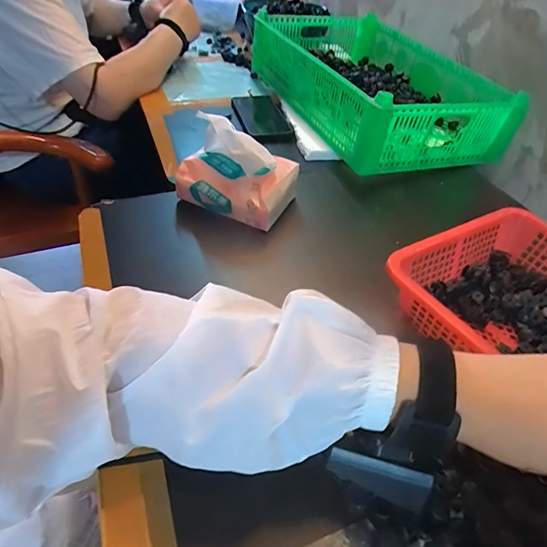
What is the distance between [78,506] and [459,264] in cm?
44.4

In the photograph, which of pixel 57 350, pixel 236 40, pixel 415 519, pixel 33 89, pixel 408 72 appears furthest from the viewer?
pixel 236 40

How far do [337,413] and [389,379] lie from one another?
0.036 m

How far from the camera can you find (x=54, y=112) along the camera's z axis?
0.818 metres

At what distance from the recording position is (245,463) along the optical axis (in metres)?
0.226

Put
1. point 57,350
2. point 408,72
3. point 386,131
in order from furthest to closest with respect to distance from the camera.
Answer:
point 408,72 > point 386,131 > point 57,350

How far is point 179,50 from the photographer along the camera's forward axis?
2.713 feet

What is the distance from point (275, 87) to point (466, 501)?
768mm

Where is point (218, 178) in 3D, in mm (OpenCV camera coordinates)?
(-67, -116, 478)

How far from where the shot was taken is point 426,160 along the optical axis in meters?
0.613

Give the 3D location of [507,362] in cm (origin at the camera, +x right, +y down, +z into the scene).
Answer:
(14.3, 5.4, 24.0)

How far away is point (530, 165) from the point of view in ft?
2.190

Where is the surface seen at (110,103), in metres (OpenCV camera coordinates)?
(-0.297, -0.311, 0.717)

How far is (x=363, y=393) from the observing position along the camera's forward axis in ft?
0.742

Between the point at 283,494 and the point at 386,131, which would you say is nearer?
the point at 283,494

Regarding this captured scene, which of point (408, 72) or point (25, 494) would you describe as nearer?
point (25, 494)

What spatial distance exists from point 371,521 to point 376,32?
936 millimetres

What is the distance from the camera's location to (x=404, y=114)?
1.753 feet

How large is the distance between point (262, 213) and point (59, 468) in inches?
13.14

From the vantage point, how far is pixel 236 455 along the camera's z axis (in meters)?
0.222

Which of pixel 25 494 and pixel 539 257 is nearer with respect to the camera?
pixel 25 494

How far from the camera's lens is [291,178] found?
1.665ft

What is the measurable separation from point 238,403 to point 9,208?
40.27 inches
